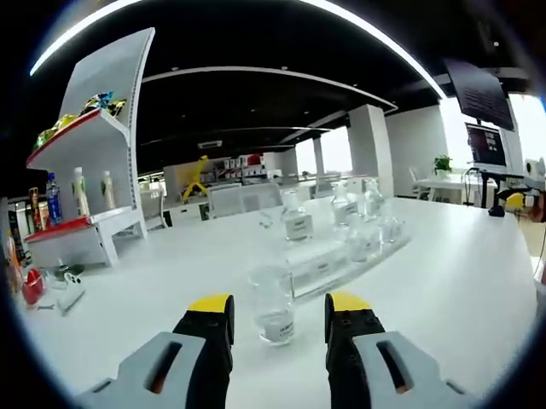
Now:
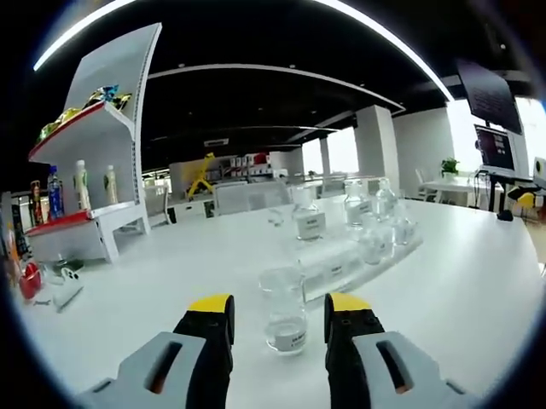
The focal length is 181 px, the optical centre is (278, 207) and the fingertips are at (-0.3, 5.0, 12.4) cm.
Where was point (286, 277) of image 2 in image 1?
[275, 274]
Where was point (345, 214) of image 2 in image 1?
[332, 215]
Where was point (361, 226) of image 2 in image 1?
[347, 226]
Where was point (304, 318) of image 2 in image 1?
[291, 310]
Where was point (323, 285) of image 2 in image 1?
[311, 282]
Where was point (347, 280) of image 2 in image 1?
[334, 277]
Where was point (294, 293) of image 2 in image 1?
[281, 287]
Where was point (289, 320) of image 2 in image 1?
[278, 313]
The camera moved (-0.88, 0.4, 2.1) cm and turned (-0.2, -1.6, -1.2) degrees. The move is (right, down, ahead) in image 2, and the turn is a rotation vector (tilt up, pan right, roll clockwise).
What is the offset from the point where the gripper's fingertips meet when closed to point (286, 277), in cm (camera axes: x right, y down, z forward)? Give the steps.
Same point in image 1: (275, 274)
Lens distortion: small
With the camera's turn undone = (275, 274) rotated by (0.2, 1.6, 1.2) degrees = (279, 273)
Shift in x = 279 − 286 = -7 px, too small to triangulate
Depth by eye ≈ 14.8 cm
Right of the camera ≈ 0.7 cm
Down from the camera ≈ 6.1 cm
Offset = (right, down, depth) − fingertips = (0.7, 6.1, 14.8) − (-0.3, 5.0, 12.4) = (1.0, 1.1, 2.4) cm
Between the fingers? no
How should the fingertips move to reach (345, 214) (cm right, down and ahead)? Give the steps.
Same point in image 1: (332, 215)
Lens distortion: small
With the camera's turn undone = (332, 215) rotated by (0.2, 1.6, 1.2) degrees = (337, 216)
Shift in x = 337 − 345 = -8 px, too small to triangulate
Depth by eye ≈ 31.2 cm
Right of the camera ≈ 12.1 cm
Down from the camera ≈ 1.3 cm
Offset = (right, down, depth) − fingertips = (12.1, 1.3, 31.2) − (-0.3, 5.0, 12.4) = (12.4, -3.7, 18.8) cm
Between the fingers? no
